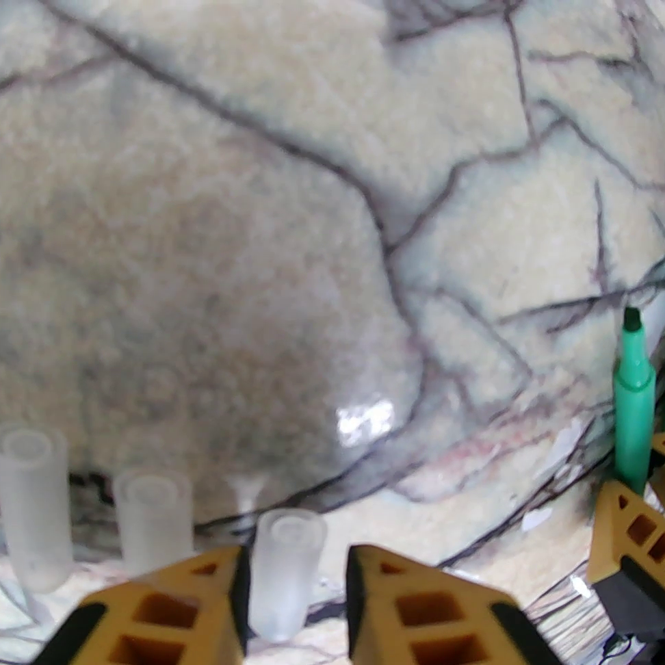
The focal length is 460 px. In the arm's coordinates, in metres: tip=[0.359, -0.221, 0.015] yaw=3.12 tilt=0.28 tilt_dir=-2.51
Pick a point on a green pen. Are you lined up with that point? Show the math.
Green pen: pixel (633, 375)
Where the gripper would land: (273, 540)
Gap right in the image ≈ 0.106 m
Gap up in the image ≈ 0.029 m
Image right, in the arm's axes = (cos(yaw), sin(yaw)) = (cos(3.12), sin(3.12)) = (-1.000, 0.022)
Image up, in the arm's axes = (-sin(yaw), cos(yaw)) = (-0.022, -1.000)
Move = gap right × image right + gap up × image up = 0.106 × (-1.000, 0.022) + 0.029 × (-0.022, -1.000) = (-0.107, -0.027) m
New position = tip + move = (0.359, -0.221) + (-0.107, -0.027) = (0.252, -0.248) m
Length of the move = √((-0.107)² + (-0.027)²) = 0.110 m
Lined up (within 0.02 m)? 0.110 ≥ 0.02, so no
